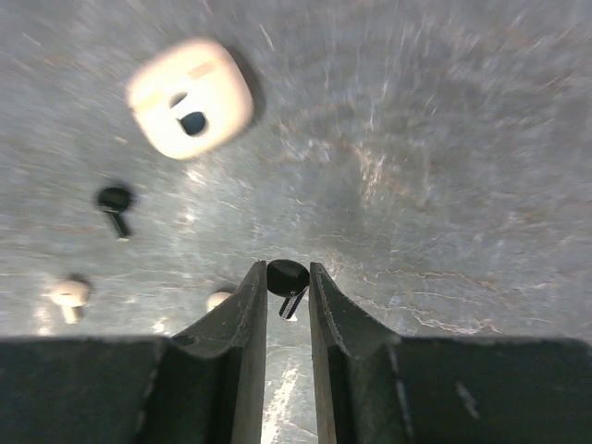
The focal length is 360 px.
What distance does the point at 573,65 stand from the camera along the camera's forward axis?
0.524 ft

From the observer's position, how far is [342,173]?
0.184m

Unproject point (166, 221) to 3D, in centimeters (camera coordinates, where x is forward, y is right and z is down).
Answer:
(20.2, -7.2, -0.1)

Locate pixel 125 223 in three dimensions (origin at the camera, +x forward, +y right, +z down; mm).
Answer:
(204, -96, 0)

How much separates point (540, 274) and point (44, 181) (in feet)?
0.909

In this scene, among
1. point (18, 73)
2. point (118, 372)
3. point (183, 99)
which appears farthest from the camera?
point (18, 73)

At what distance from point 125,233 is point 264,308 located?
0.459ft

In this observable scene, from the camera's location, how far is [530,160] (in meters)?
0.174

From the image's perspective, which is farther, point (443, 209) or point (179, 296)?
point (179, 296)

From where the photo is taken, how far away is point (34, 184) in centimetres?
20.2

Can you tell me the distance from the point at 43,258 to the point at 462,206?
0.242m

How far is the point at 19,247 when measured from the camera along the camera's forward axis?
0.216 m

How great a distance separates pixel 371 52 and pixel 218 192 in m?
0.102

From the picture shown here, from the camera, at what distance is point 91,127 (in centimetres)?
18.9

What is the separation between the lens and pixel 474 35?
0.160m

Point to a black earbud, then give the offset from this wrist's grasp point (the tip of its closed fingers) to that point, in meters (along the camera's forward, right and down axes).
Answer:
(288, 276), offset (-0.006, -0.001, 0.000)

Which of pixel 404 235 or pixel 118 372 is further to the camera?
pixel 404 235

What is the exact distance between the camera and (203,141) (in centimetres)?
16.4
